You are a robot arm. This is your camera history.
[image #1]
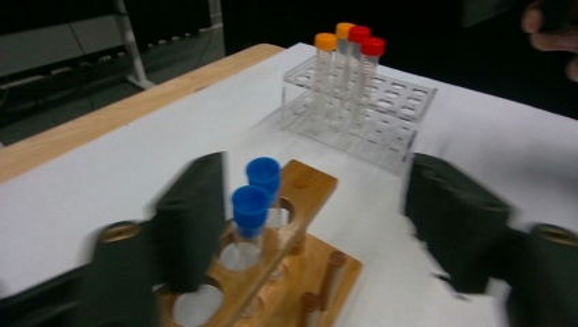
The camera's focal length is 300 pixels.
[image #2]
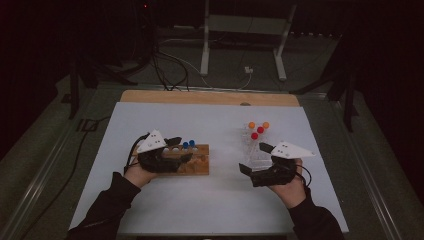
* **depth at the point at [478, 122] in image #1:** 16.2 in
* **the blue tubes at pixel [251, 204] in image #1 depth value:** 4.9 in
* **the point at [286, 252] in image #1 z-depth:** 6.0 in
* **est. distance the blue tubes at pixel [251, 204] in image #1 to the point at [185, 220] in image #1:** 2.3 in
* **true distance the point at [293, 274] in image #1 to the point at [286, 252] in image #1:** 2.7 in
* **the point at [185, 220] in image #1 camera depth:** 2.6 in
